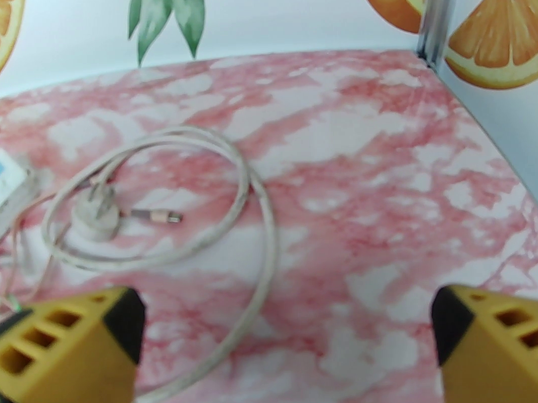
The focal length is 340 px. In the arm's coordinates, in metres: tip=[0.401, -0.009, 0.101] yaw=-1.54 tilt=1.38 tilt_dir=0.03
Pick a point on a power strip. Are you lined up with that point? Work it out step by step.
Power strip: pixel (11, 179)
Going straight down, the gripper lands at: (289, 382)
Error right in the picture ≈ -0.236 m
Error up in the picture ≈ 0.108 m
Picture right, in the arm's axes = (cos(yaw), sin(yaw)) = (cos(-1.54), sin(-1.54)) = (0.031, -1.000)
Picture up, in the arm's axes = (-sin(yaw), cos(yaw)) = (1.000, 0.031)
Move = error right · picture right + error up · picture up = -0.236 · (0.031, -1.000) + 0.108 · (1.000, 0.031) = (0.101, 0.239) m
Goal = tip + move = (0.401, -0.009) + (0.101, 0.239) = (0.502, 0.230) m
Distance to move = √(0.101² + 0.239²) = 0.259 m
Lined up (within 0.02 m)? 0.259 ≥ 0.02, so no
